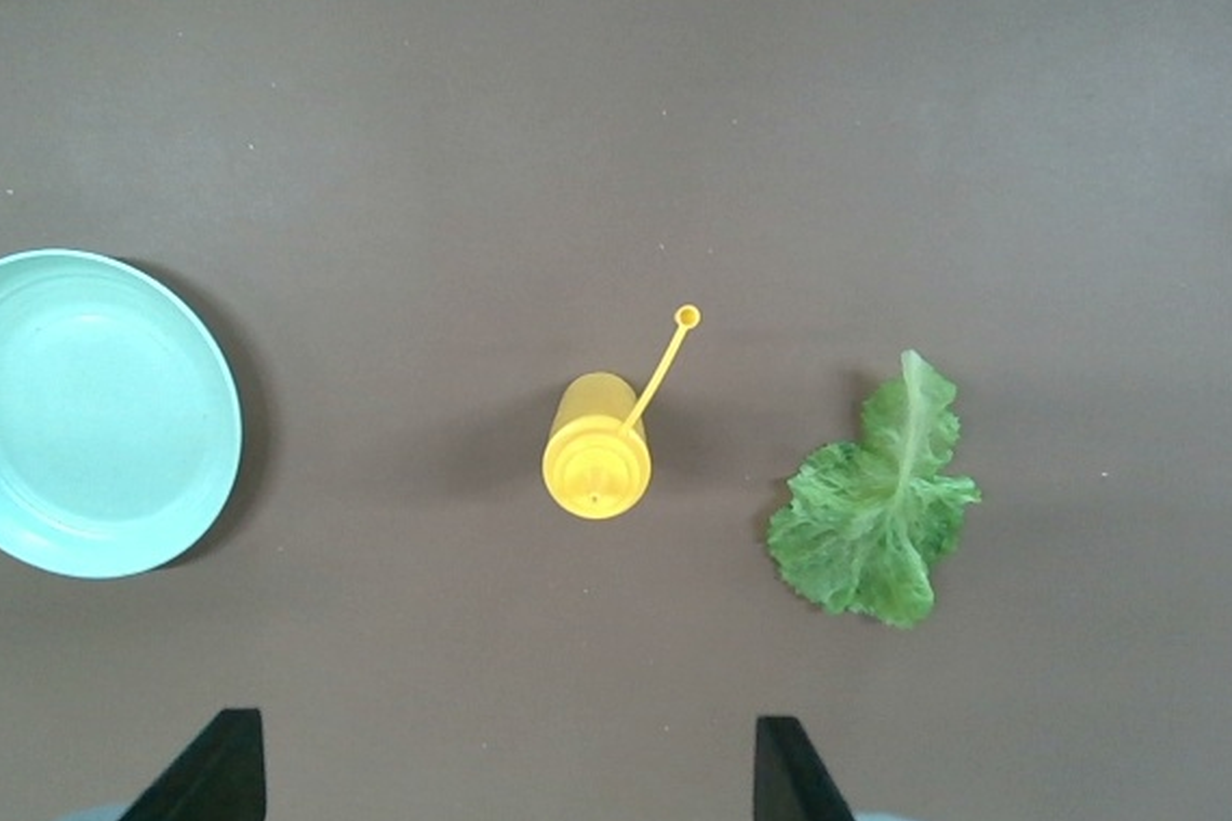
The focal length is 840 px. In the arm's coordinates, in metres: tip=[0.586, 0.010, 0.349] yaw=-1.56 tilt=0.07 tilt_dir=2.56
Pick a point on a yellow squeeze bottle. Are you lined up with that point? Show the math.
Yellow squeeze bottle: pixel (597, 467)
Where the gripper would land: (561, 484)
Error right in the picture ≈ 0.016 m
Error up in the picture ≈ 0.008 m
Picture right, in the arm's axes = (cos(yaw), sin(yaw)) = (cos(-1.56), sin(-1.56)) = (0.011, -1.000)
Picture up, in the arm's axes = (-sin(yaw), cos(yaw)) = (1.000, 0.011)
Move = error right · picture right + error up · picture up = 0.016 · (0.011, -1.000) + 0.008 · (1.000, 0.011) = (0.008, -0.016) m
Goal = tip + move = (0.586, 0.010) + (0.008, -0.016) = (0.594, -0.006) m
Length of the move = √(0.008² + (-0.016)²) = 0.018 m
Lined up (within 0.02 m)? 0.018 < 0.02, so yes
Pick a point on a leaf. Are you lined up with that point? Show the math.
Leaf: pixel (861, 534)
Where the gripper would land: (561, 484)
Error right in the picture ≈ 0.174 m
Error up in the picture ≈ -0.065 m
Picture right, in the arm's axes = (cos(yaw), sin(yaw)) = (cos(-1.56), sin(-1.56)) = (0.011, -1.000)
Picture up, in the arm's axes = (-sin(yaw), cos(yaw)) = (1.000, 0.011)
Move = error right · picture right + error up · picture up = 0.174 · (0.011, -1.000) + (-0.065) · (1.000, 0.011) = (-0.063, -0.175) m
Goal = tip + move = (0.586, 0.010) + (-0.063, -0.175) = (0.523, -0.165) m
Length of the move = √((-0.063)² + (-0.175)²) = 0.186 m
Lined up (within 0.02 m)? 0.186 ≥ 0.02, so no
